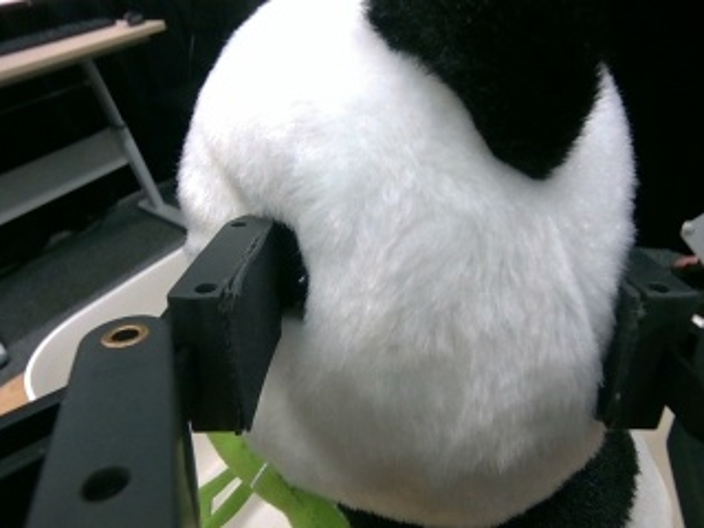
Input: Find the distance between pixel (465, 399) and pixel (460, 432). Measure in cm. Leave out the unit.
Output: 0.6
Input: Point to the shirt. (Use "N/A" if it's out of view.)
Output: N/A
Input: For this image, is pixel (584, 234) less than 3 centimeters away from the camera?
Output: no
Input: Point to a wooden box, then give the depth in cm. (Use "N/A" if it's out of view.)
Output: N/A
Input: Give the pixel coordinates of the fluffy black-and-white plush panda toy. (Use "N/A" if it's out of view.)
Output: (432, 287)
